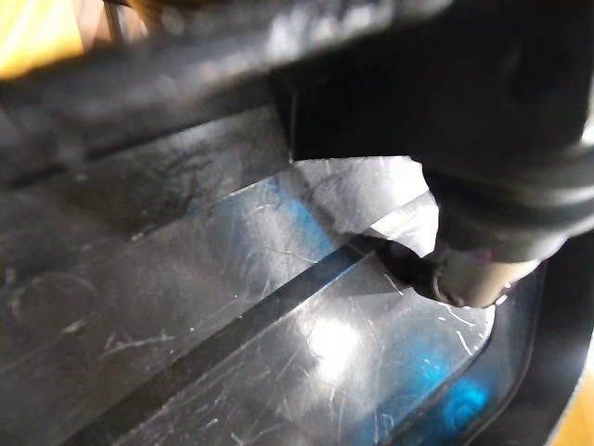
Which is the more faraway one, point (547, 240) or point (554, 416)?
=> point (554, 416)
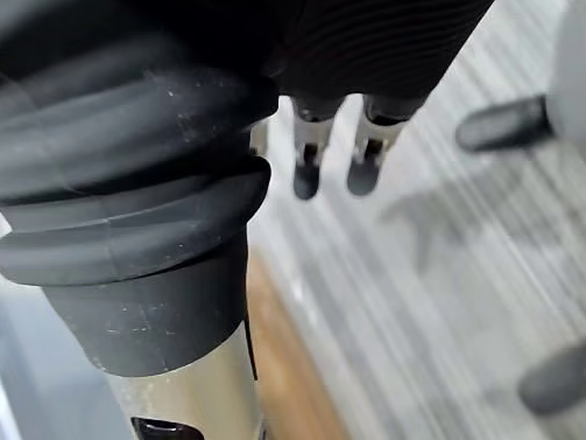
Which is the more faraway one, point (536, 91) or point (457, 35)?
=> point (536, 91)
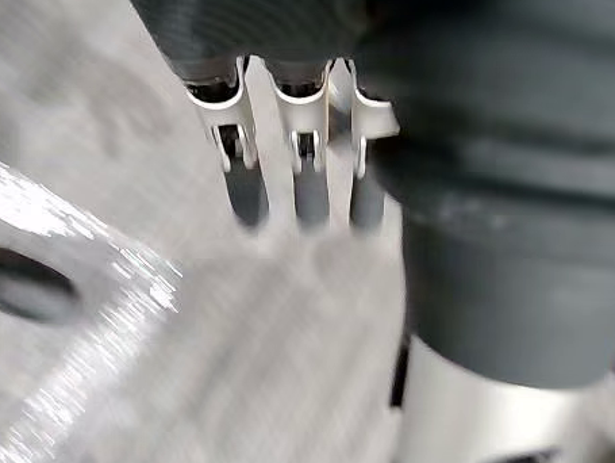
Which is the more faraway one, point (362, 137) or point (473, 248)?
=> point (362, 137)
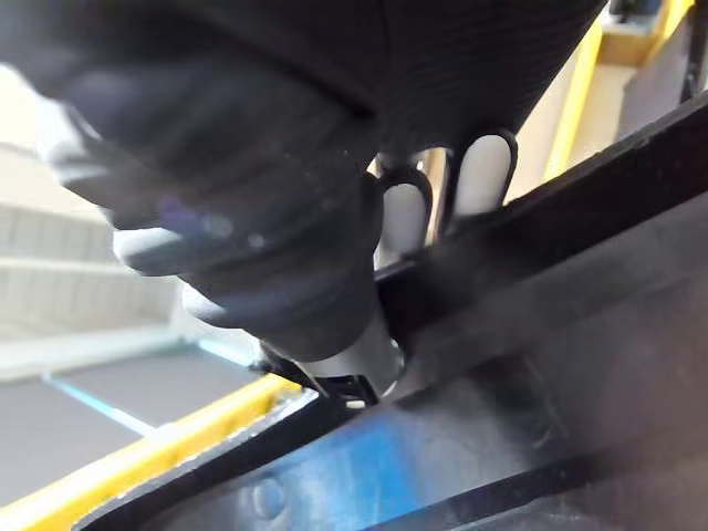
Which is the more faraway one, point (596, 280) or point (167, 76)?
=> point (596, 280)
